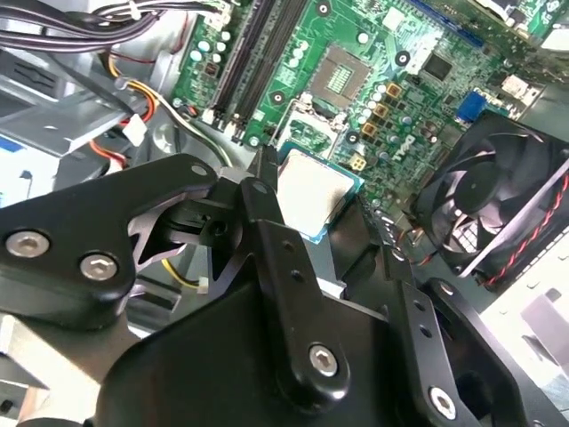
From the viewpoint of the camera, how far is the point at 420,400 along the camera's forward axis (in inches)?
2.58

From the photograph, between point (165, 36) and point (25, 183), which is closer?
point (25, 183)

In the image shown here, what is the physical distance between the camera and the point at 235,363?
0.062 meters

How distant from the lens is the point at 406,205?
313mm

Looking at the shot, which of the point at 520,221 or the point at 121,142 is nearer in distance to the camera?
the point at 520,221

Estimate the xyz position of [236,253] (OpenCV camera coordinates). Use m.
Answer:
(-0.013, 0.012, 0.097)

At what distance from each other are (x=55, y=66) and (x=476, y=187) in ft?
0.931

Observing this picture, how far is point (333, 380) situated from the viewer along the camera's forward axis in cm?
6.0

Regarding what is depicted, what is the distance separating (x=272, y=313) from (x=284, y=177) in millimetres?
84

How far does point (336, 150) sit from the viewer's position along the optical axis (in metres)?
0.322

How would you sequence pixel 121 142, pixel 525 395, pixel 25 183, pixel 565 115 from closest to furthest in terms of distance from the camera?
1. pixel 525 395
2. pixel 25 183
3. pixel 565 115
4. pixel 121 142

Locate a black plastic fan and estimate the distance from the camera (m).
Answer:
[497, 195], 0.215 m

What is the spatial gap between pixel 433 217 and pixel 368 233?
0.161 meters

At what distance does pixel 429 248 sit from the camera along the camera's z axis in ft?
0.940

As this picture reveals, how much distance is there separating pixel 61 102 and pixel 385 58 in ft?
0.779

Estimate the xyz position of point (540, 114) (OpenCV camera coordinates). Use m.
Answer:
(0.186, -0.071, 0.253)

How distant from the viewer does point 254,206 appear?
0.331 feet

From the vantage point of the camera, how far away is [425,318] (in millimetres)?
89
